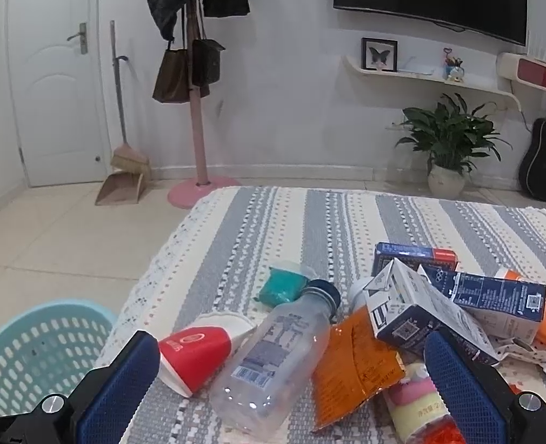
Question: distance from camera to the teal basket @ (39, 359) (cm)? Number only.
Answer: 42.6

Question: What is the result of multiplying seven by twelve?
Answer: Eighty-four

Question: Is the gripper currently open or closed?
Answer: Open

Question: Report the depth difference of the coat stand @ (198, 135) with respect to the red paper cup @ (198, 356). Give it in cm. Number only.
Answer: 127.5

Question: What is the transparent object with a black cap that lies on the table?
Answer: A plastic bottle

Question: the striped tablecloth @ (271, 218) further than 36 centimeters from cam
Answer: yes

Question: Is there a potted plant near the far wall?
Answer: Yes, there is.

Question: Distance of the orange wrapper @ (352, 370) from the lens (cm)? Number only.
Answer: 22.0

